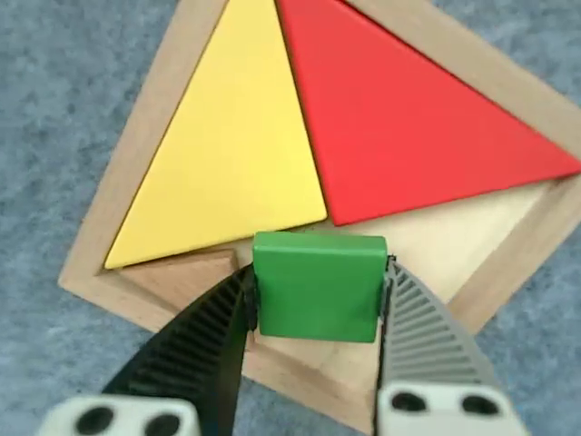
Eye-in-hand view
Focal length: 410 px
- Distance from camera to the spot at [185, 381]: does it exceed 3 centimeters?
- Yep
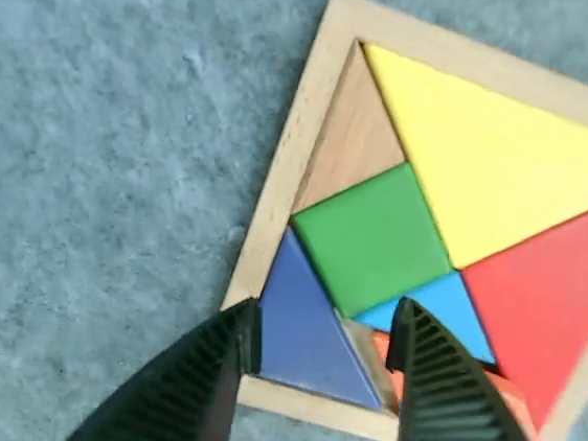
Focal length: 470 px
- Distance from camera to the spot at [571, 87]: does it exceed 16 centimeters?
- Nope
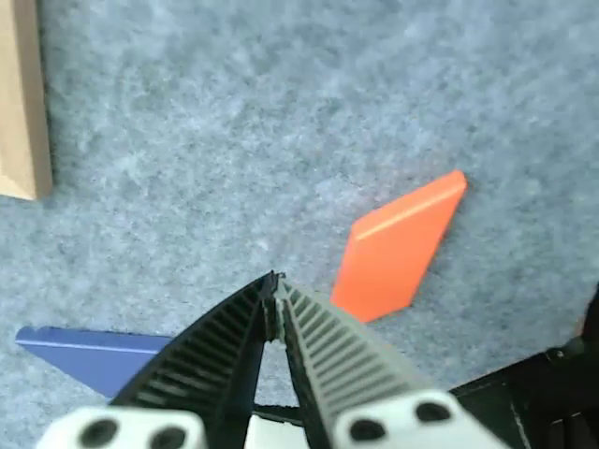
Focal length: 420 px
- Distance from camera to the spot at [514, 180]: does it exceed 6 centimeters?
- Yep
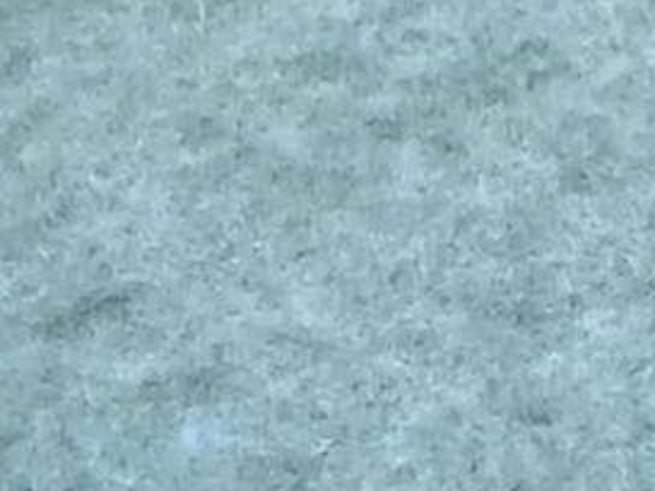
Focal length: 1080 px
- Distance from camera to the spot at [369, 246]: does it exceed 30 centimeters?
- Nope
